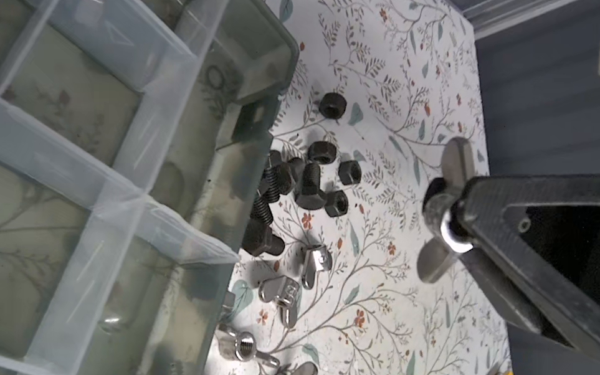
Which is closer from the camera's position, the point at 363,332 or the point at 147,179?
the point at 147,179

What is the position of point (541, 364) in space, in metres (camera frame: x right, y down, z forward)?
(0.377, 0.265, 0.693)

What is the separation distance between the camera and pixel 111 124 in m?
0.227

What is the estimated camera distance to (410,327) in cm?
45.6

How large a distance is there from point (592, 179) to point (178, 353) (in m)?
0.190

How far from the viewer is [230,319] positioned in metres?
0.272

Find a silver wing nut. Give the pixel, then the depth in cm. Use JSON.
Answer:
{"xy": [457, 160], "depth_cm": 17.8}

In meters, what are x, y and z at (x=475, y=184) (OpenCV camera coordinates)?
(0.061, 0.000, 0.156)

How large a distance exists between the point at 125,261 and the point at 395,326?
11.84 inches

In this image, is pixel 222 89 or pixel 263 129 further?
pixel 222 89

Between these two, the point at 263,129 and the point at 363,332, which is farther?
the point at 363,332

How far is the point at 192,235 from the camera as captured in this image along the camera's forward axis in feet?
0.643

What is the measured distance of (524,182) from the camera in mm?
158

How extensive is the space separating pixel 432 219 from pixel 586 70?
0.665 meters

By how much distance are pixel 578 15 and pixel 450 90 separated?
247 mm

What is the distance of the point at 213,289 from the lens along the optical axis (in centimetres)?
21.4

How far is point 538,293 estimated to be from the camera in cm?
15.5

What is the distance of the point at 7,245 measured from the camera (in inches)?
6.97
